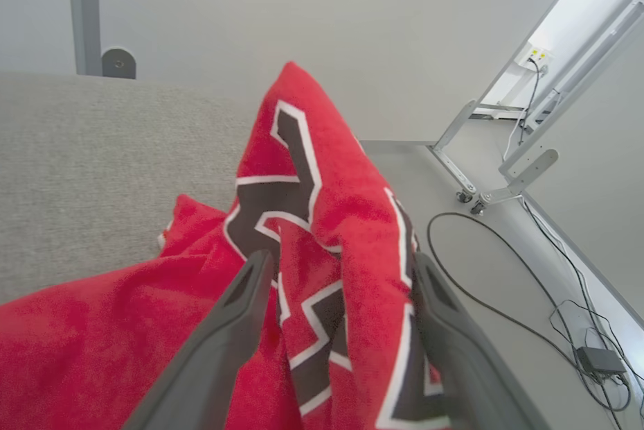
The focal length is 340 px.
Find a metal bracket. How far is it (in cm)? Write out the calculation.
Location: (492, 197)
Edges: (472, 213), (557, 156)
Apparent span = √((557 − 472)² + (213 − 156)²) = 102 px
True span ≈ 25.3 cm
Depth = focal length × true span ÷ apparent span = 340 × 25.3 ÷ 102 = 84.3 cm
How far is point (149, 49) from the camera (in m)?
0.430
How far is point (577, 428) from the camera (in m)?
0.622
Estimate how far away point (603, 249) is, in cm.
83.0
